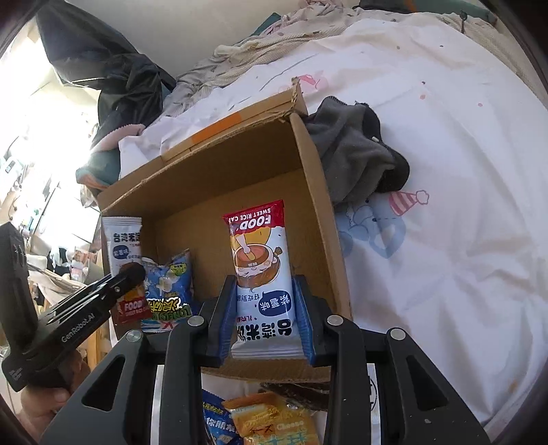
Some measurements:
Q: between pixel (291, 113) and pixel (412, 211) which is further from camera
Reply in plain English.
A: Farther: pixel (412, 211)
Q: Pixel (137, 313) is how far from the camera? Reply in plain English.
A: Around 6.6 inches.
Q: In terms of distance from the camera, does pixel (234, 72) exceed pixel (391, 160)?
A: yes
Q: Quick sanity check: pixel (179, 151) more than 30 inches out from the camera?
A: no
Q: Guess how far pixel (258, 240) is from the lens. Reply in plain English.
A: Roughly 4.7 inches.
